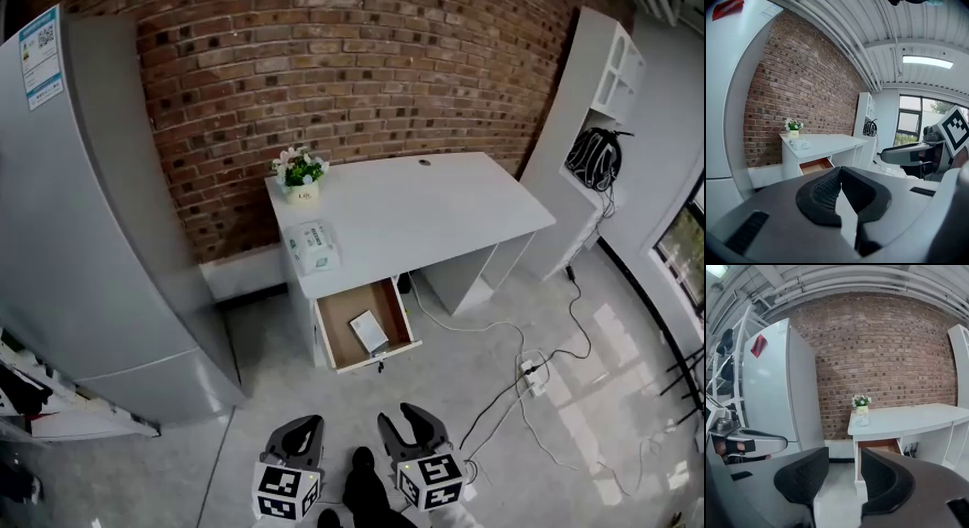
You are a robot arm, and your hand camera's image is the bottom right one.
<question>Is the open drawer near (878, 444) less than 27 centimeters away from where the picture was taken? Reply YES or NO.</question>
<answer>NO.</answer>
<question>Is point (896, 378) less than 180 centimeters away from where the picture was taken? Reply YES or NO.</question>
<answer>YES.</answer>
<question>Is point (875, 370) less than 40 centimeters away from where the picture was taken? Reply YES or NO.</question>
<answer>NO.</answer>
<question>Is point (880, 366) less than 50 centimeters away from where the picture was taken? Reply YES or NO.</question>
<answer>NO.</answer>
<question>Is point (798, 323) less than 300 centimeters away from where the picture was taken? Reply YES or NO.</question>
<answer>YES.</answer>
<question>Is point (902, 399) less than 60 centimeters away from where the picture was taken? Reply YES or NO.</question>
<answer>NO.</answer>
